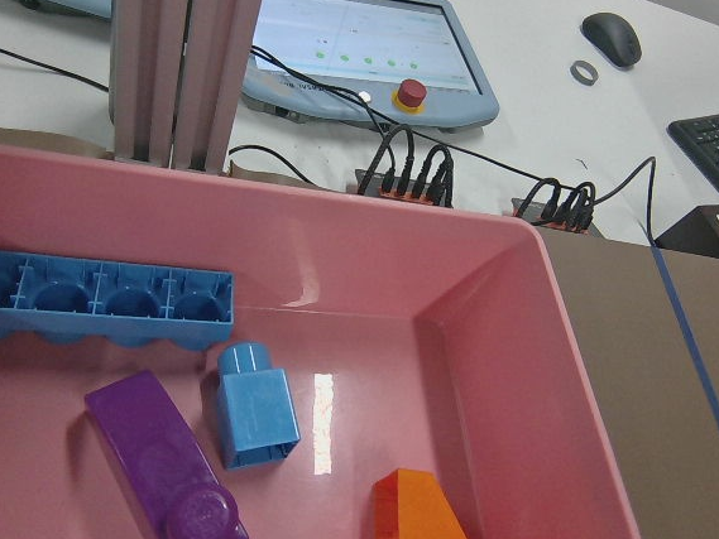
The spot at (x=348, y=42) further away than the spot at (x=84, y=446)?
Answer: Yes.
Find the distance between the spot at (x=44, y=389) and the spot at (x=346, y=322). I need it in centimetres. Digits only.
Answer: 16.5
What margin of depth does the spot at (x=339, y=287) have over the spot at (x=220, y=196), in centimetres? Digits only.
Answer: 7.3
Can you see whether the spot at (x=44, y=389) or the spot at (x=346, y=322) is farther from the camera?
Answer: spot at (x=346, y=322)
